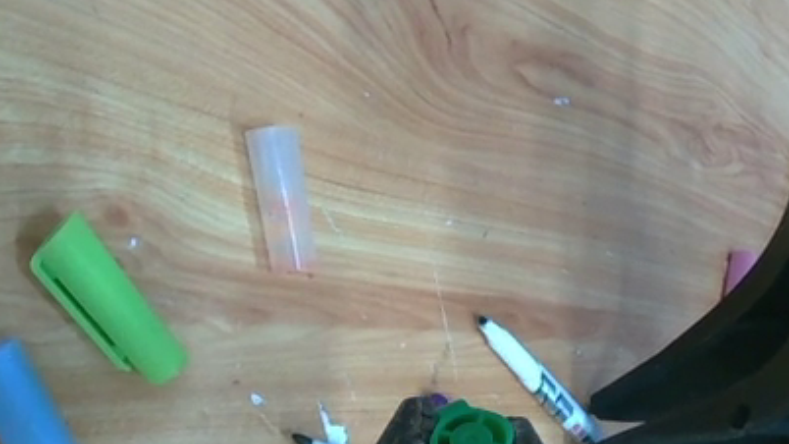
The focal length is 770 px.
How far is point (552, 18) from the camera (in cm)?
29.5
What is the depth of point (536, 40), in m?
0.288
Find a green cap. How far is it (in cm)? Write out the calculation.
Pixel: (75, 266)
Opposite edges: (51, 235), (164, 381)
Apparent size = sqrt((164 - 51)^2 + (381 - 235)^2) = 185 px
True size: about 4.0 cm
Distance from the camera = focal length * true size / apparent size = 770 * 4.0 / 185 = 16.6 cm
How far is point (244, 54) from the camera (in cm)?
20.2
